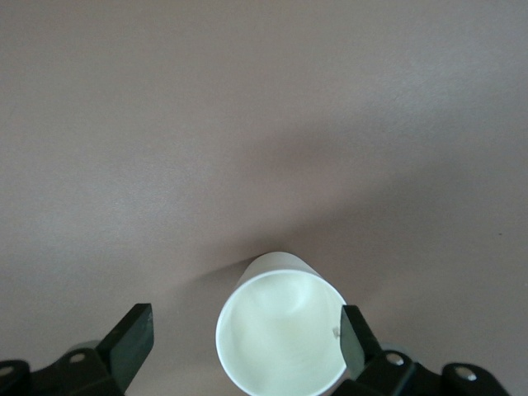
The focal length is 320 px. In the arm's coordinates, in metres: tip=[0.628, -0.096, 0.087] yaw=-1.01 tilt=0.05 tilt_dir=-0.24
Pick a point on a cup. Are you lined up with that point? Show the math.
Cup: at (277, 326)
Where the gripper would land: (249, 273)
Error right in the image ≈ 0.022 m
Error up in the image ≈ -0.039 m
Image right, in the arm's axes = (cos(yaw), sin(yaw)) = (cos(-1.01), sin(-1.01)) = (0.532, -0.847)
Image up, in the arm's axes = (-sin(yaw), cos(yaw)) = (0.847, 0.532)
Move = error right × image right + error up × image up = 0.022 × (0.532, -0.847) + (-0.039) × (0.847, 0.532) = (-0.021, -0.039) m
Target = tip + move = (0.628, -0.096) + (-0.021, -0.039) = (0.607, -0.135) m
Distance to move = √((-0.021)² + (-0.039)²) = 0.044 m
Lined up (within 0.02 m)? 0.044 ≥ 0.02, so no
